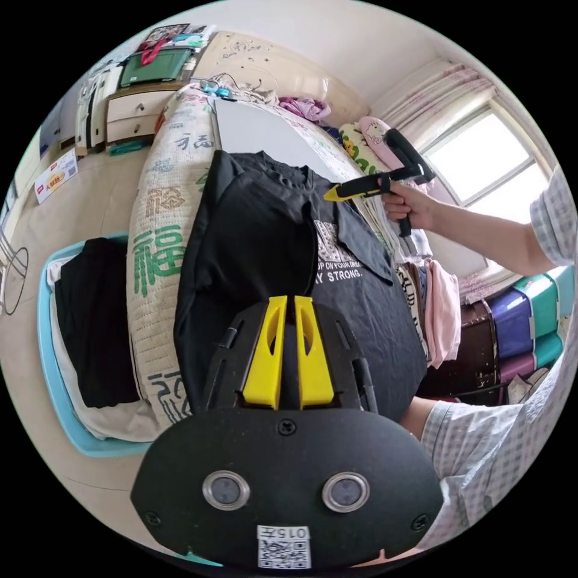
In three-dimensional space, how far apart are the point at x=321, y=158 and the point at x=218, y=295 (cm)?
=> 76.1 centimeters
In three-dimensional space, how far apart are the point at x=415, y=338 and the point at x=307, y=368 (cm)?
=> 52.3 centimeters
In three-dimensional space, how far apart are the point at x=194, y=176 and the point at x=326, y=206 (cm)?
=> 32.9 centimeters
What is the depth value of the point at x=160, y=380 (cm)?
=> 13.8 centimeters
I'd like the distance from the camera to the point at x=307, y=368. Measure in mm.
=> 72 millimeters
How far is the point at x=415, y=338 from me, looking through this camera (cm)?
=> 42.7 centimeters
